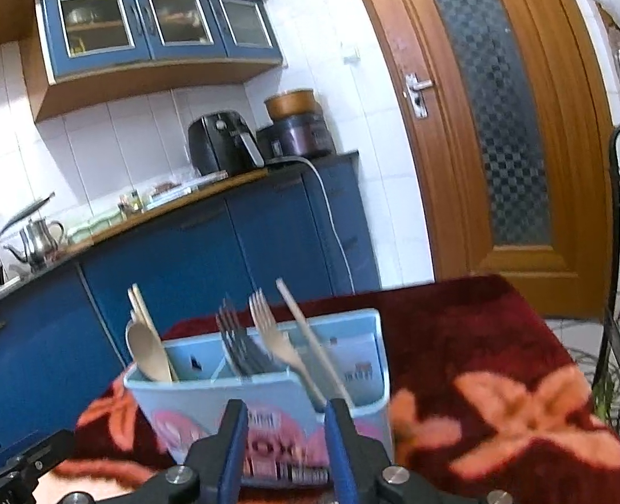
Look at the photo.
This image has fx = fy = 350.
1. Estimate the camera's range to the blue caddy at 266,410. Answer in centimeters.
Approximately 19.8 centimeters
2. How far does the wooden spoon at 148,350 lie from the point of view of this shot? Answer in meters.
Approximately 0.259 meters
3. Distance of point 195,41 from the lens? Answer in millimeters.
Approximately 1151 millimeters
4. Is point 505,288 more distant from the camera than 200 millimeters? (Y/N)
Y
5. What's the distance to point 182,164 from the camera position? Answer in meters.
Approximately 1.434 meters
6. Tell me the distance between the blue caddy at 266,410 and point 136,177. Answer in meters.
Approximately 1.322 meters
